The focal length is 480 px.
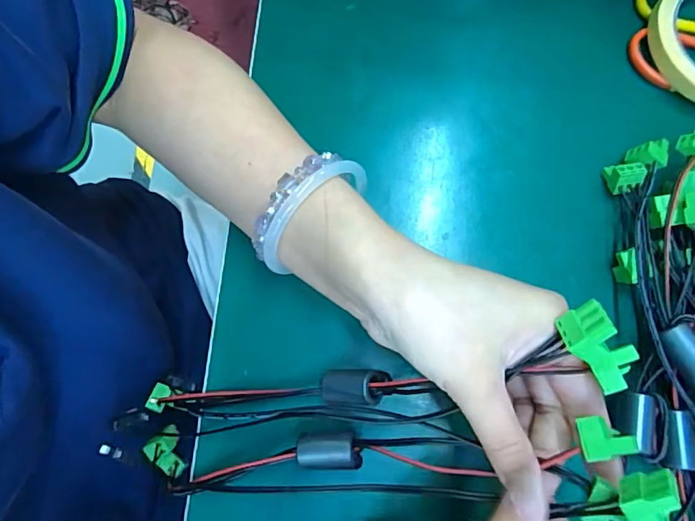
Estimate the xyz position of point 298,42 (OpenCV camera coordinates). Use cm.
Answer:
(-3.1, -14.1, 30.2)

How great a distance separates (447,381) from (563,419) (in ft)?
0.20

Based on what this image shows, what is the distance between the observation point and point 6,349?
228mm

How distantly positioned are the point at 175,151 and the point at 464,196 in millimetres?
163

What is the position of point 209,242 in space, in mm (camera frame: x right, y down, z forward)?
(-124, -18, 438)

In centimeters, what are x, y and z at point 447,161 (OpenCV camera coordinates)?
(6.2, -6.1, 28.6)

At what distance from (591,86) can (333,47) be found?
16.6 cm

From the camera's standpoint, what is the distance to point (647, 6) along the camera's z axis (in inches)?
11.66

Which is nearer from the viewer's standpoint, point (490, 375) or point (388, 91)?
point (490, 375)

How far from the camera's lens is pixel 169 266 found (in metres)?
0.41

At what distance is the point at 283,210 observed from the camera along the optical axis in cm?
21.2

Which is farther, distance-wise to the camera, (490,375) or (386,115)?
(386,115)

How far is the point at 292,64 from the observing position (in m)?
0.30

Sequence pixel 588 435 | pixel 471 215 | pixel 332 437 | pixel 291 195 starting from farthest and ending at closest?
pixel 471 215, pixel 332 437, pixel 291 195, pixel 588 435

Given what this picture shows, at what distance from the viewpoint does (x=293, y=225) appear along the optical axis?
21.2 centimetres

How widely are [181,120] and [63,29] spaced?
6.1 cm

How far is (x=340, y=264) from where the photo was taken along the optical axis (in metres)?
0.20

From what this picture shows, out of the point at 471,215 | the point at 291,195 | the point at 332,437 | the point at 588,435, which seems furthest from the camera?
the point at 471,215

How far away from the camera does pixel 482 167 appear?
0.29m

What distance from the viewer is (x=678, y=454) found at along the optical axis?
234mm

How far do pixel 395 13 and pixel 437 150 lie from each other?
0.10m

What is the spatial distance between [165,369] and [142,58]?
18.9cm

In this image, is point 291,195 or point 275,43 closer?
point 291,195
